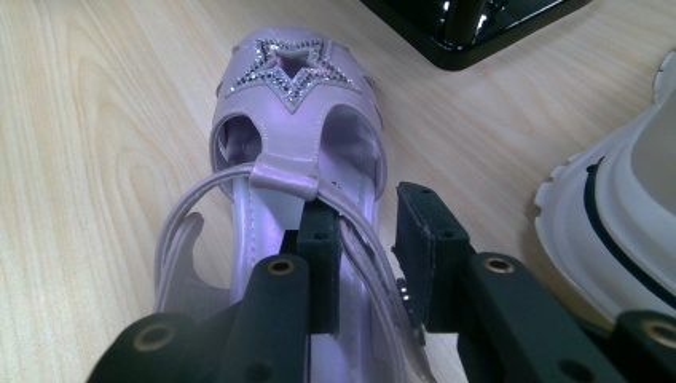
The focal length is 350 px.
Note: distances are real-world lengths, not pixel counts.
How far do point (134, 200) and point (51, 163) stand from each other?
0.053 metres

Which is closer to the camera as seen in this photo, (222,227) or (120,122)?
(222,227)

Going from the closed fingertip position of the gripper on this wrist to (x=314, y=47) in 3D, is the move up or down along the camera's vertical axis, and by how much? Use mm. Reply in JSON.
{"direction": "up", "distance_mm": 59}

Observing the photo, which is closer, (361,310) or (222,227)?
(361,310)

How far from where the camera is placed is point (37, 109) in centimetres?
18.7

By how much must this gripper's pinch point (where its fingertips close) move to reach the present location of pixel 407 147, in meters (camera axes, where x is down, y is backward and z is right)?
(-0.027, -0.052, 0.024)

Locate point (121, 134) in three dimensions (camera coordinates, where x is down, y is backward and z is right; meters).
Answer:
(-0.029, -0.176, -0.110)

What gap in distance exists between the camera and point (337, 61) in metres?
0.120

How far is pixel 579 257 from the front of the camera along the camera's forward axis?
0.115 meters

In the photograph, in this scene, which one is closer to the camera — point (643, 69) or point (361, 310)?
point (361, 310)

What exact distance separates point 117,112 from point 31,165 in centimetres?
4.6

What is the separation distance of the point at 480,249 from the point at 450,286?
0.070 metres

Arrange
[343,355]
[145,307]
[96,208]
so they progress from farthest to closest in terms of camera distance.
[96,208]
[145,307]
[343,355]

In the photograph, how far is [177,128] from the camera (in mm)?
177

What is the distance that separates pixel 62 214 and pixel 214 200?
69 millimetres

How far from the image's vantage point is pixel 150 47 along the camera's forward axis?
0.210 metres

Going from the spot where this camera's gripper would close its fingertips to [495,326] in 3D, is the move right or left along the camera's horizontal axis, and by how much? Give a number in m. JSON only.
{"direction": "right", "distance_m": 0.017}

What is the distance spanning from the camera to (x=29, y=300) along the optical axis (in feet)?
0.445

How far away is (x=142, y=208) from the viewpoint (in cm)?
15.5

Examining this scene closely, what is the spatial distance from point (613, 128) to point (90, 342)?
0.795 feet

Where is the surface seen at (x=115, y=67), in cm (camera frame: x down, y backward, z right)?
(-7.2, -20.2, -13.0)

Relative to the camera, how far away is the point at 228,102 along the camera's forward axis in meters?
0.106

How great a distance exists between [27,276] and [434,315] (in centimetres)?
16.1

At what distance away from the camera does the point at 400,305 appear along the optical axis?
0.084 metres

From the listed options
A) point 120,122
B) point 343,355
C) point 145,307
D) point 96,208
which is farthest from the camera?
point 120,122

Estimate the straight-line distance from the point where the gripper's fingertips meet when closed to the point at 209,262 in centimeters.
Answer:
7.1

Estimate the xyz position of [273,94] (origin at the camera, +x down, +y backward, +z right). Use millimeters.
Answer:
(-32, -116, -21)
